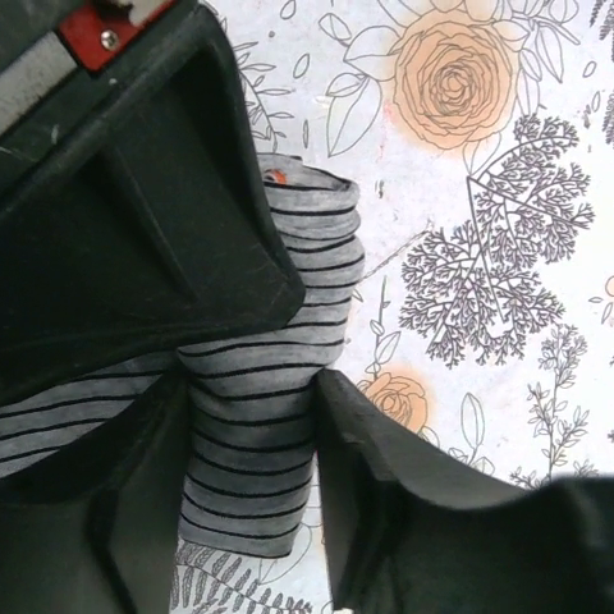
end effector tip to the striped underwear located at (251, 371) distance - 1.9 centimetres
